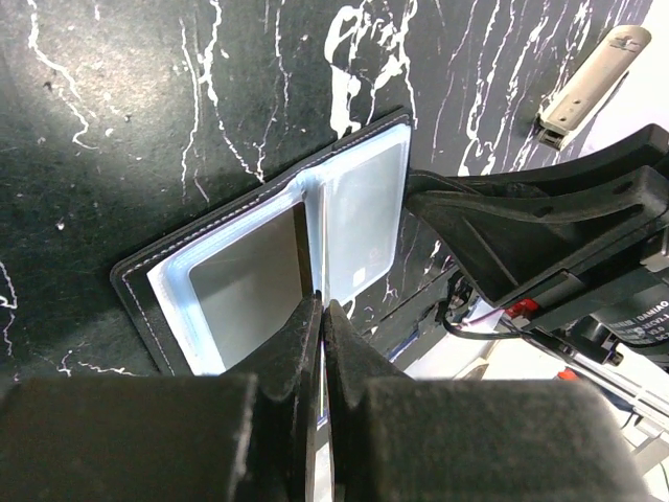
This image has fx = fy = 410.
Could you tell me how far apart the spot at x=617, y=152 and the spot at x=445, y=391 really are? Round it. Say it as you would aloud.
Twenty-one centimetres
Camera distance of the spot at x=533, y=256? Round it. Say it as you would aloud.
Twenty-one centimetres
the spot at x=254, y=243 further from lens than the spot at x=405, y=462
Yep
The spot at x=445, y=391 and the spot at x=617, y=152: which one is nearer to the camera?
The spot at x=445, y=391
